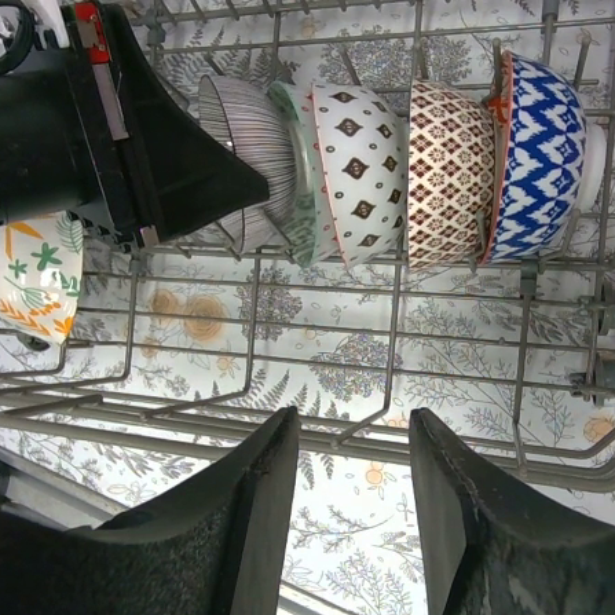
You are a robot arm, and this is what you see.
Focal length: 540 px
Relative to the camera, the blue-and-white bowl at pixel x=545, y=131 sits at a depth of 25.5 centimeters.
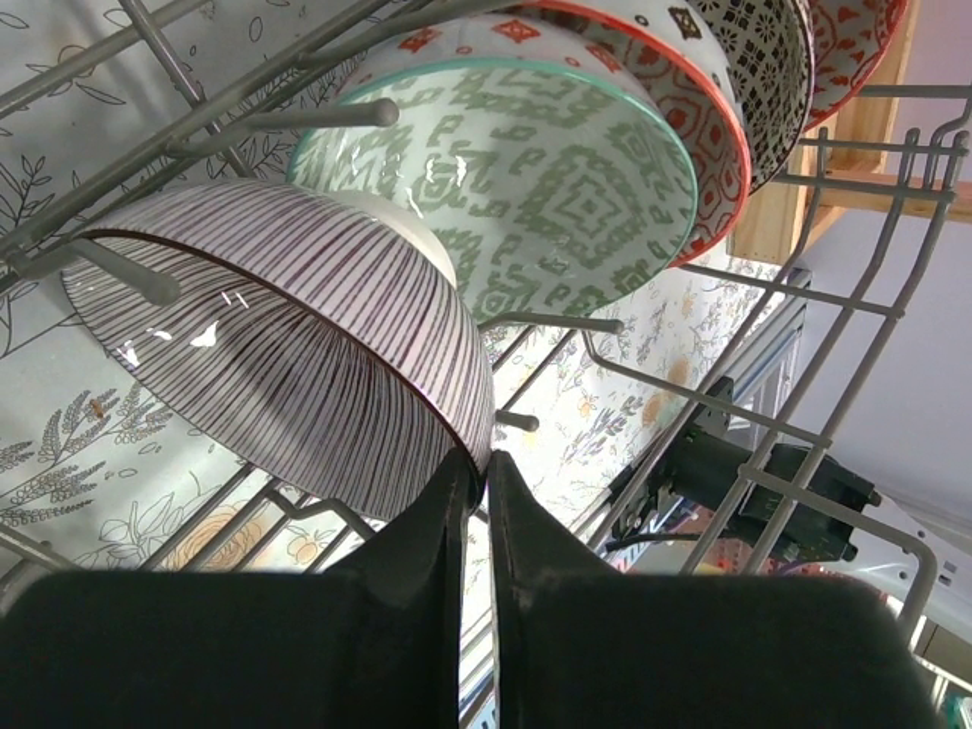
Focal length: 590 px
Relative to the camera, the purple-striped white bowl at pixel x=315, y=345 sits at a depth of 18.0 centimeters.
